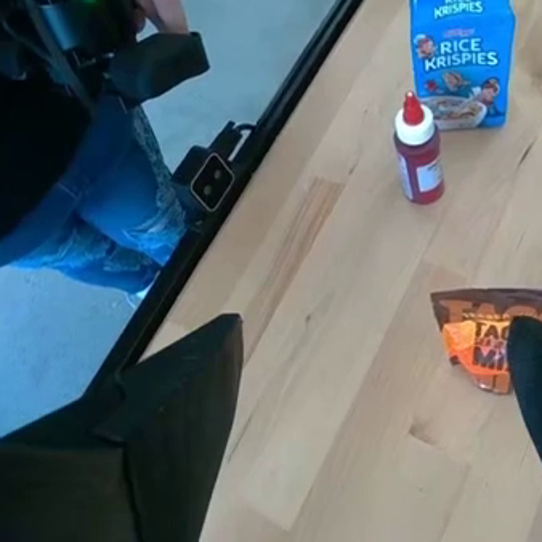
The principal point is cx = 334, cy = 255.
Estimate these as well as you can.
Question: from the fingertips to the brown packet, what's the x, y, z offset in centimeters? axes are x right, y down, z forward.
Answer: (7.2, 1.7, 19.0)

